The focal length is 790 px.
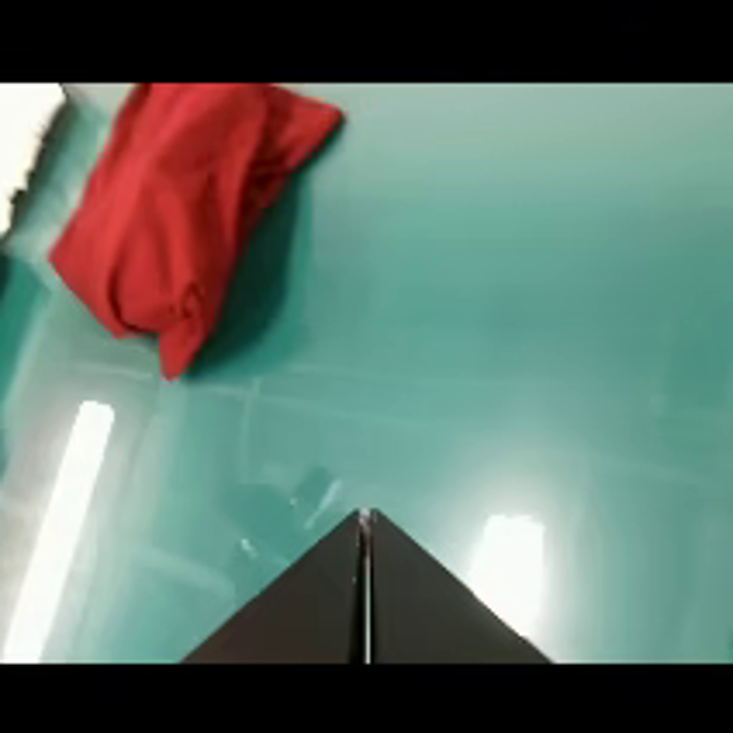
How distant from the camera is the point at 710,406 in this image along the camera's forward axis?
449 mm

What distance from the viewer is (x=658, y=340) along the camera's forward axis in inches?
18.68

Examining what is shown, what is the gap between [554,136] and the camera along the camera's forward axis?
1.801 ft

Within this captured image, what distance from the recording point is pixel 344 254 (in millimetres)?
601

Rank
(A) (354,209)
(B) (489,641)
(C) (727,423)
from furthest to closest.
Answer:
(A) (354,209), (C) (727,423), (B) (489,641)

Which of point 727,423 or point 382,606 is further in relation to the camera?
point 727,423

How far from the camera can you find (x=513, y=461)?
19.20 inches

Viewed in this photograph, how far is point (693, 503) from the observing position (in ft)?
1.429

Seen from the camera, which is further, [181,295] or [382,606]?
[181,295]

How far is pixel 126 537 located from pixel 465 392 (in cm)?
29.6

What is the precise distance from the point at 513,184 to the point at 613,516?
0.235 metres

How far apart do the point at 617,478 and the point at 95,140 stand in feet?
1.983

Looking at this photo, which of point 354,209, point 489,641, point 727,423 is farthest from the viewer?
point 354,209

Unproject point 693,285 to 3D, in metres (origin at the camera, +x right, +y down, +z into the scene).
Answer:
(0.189, -0.047, 0.477)

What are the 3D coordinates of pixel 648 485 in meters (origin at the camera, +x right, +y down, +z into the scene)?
(0.157, 0.067, 0.449)

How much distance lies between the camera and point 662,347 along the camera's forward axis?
47.2cm

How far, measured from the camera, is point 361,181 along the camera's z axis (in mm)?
614

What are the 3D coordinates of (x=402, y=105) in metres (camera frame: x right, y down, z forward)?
(0.027, -0.198, 0.619)

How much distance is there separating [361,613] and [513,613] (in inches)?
13.14

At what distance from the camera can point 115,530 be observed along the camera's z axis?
0.620m

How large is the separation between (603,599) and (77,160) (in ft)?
2.116

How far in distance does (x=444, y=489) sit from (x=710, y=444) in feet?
0.506
